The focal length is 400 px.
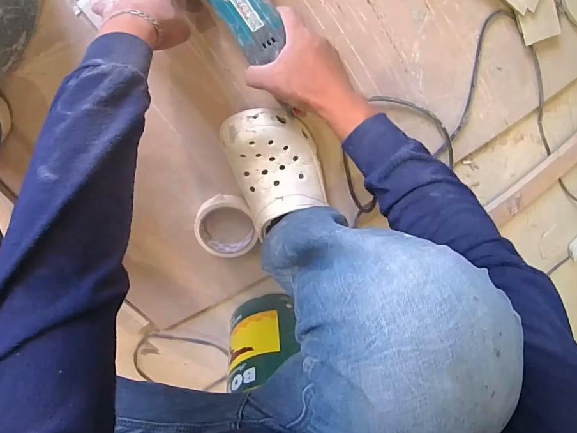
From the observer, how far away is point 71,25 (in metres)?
0.427

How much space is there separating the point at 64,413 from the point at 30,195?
0.124 meters

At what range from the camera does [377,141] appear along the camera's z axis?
0.364 metres

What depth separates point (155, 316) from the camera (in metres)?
0.707

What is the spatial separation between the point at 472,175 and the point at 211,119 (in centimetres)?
43.3

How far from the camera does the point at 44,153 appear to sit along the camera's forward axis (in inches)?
8.12

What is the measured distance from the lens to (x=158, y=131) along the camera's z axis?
530 mm

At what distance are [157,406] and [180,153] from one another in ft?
1.119

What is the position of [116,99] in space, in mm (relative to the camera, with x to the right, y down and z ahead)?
(-116, -81, 245)

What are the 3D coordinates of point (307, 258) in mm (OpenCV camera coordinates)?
(20, 42, 398)

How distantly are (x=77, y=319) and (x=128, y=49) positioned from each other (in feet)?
0.697

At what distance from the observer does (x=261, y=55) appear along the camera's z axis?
1.336 feet

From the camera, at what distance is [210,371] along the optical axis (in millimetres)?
788

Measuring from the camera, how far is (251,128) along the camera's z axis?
474 mm

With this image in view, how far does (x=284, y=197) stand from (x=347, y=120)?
0.158 m

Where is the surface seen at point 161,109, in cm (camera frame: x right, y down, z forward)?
(-17.4, -15.0, 51.4)

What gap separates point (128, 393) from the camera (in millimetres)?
395

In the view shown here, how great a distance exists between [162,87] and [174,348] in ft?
1.708
